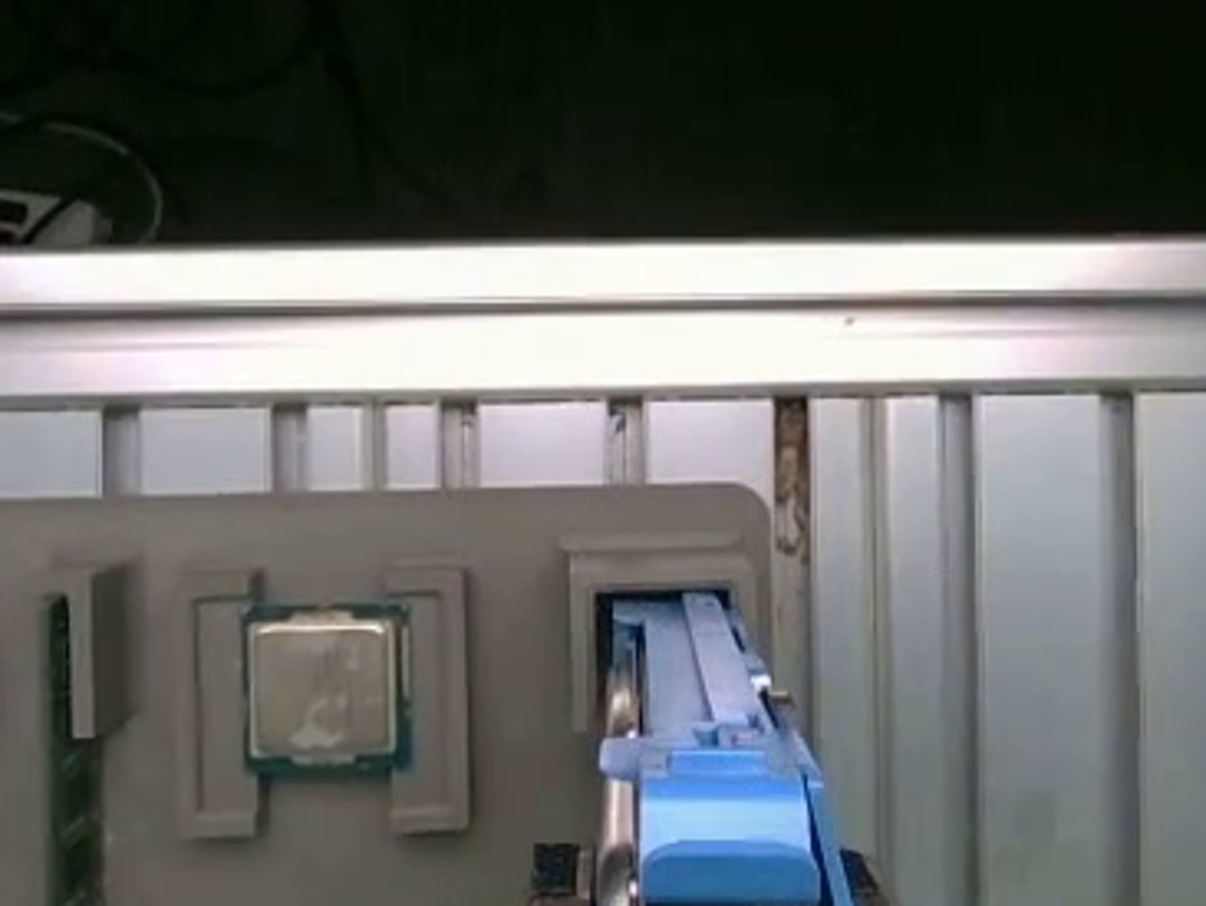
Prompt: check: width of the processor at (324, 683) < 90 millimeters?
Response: Yes.

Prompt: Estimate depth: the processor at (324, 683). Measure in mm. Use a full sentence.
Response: In this image, the depth of the processor at (324, 683) is roughly 288 millimeters.

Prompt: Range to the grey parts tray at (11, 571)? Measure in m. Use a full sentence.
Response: The distance between the lens and the grey parts tray at (11, 571) is 0.296 meters.

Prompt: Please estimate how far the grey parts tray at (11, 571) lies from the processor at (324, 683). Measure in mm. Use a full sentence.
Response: A string stretched from the grey parts tray at (11, 571) to the processor at (324, 683) would measure 78 millimeters.

